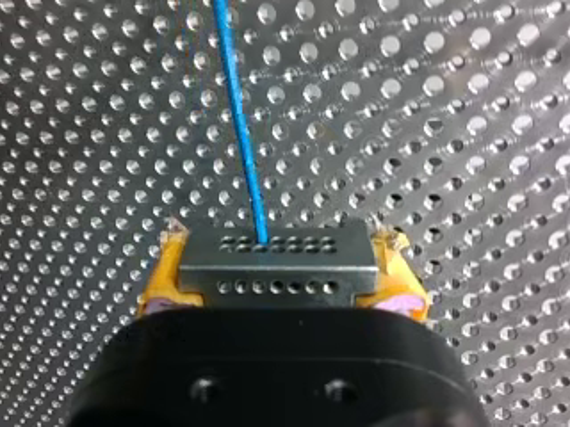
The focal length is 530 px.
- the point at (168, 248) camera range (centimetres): 13.0
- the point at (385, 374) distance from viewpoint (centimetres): 7.5
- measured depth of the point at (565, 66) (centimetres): 23.9
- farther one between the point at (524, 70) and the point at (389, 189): point at (389, 189)
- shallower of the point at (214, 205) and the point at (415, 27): point at (415, 27)
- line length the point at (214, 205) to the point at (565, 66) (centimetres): 19.8
